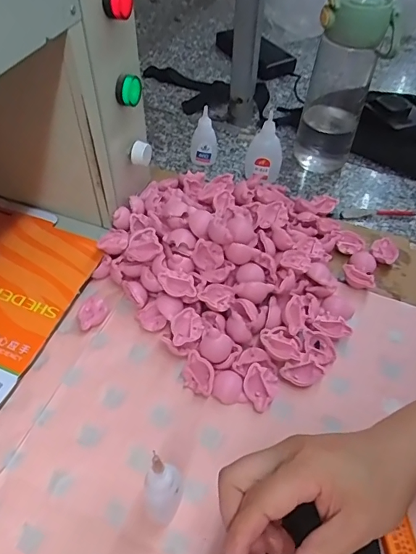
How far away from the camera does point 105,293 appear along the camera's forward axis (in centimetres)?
44.0

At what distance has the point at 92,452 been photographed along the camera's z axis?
347 mm

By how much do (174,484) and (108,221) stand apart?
28.2cm

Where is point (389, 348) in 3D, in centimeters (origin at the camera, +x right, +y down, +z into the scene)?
(17.0, 6.7, 41.5)

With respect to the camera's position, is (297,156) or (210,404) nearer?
(210,404)

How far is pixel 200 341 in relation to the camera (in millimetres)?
391

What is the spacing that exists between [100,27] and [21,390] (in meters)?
0.308

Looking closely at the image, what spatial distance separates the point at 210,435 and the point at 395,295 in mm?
239

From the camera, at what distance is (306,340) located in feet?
1.297

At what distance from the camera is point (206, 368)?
0.376m

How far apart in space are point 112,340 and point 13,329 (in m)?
0.088

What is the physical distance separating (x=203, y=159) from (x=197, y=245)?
0.210 m

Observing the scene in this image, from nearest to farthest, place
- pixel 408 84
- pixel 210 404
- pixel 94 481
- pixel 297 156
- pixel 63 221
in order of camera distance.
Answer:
1. pixel 94 481
2. pixel 210 404
3. pixel 63 221
4. pixel 297 156
5. pixel 408 84

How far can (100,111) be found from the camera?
1.297ft

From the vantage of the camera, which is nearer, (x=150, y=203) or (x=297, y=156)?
(x=150, y=203)

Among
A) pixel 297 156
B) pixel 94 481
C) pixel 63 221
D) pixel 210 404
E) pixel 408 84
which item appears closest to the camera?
pixel 94 481

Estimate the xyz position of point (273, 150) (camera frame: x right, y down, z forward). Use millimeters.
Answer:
(80, -154, 542)

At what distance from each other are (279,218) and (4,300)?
11.17 inches

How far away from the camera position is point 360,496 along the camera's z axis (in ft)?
0.802

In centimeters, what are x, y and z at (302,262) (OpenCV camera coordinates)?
(9.3, -1.4, 43.2)

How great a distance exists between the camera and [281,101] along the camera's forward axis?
26.84 inches

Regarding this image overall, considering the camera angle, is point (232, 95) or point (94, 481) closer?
point (94, 481)

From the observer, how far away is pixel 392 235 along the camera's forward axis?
51.5 cm
